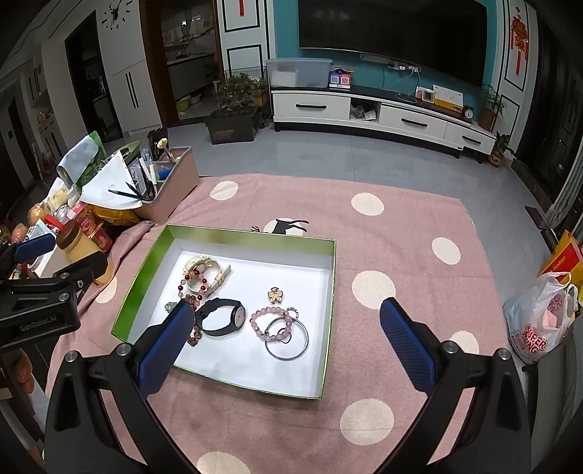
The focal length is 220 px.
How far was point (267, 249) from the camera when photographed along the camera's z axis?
337mm

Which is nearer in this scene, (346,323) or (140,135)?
(346,323)

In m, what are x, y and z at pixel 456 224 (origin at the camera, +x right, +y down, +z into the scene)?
(0.386, -0.028, 0.408)

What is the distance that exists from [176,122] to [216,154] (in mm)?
1322

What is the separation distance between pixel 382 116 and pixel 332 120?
39.7 cm

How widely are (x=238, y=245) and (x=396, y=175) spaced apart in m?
1.313

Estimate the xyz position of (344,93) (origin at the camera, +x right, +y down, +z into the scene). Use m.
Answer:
(0.411, -1.057, 1.372)

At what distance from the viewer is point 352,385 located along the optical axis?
234 mm

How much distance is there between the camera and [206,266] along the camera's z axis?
350mm

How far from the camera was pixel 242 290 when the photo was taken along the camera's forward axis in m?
0.334

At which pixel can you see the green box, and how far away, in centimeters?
(237, 233), 32.2 centimeters

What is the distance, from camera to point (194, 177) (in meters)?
0.511

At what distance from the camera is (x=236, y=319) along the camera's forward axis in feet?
0.916

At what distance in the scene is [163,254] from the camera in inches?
13.02

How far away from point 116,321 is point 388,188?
0.583 m

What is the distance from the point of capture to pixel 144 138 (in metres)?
2.054

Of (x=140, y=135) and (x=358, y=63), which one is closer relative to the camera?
(x=358, y=63)

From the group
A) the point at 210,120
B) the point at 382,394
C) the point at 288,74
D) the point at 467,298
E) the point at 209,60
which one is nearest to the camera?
the point at 382,394
